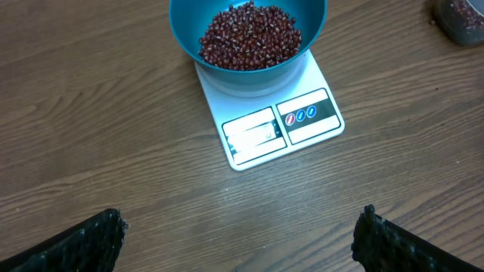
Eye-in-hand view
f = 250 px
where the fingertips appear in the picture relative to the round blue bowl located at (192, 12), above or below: below
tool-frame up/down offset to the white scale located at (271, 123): down: 49 mm
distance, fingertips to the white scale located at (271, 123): 222 mm
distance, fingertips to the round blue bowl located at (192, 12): 279 mm
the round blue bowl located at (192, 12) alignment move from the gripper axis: left: 61 mm, up: 77 mm
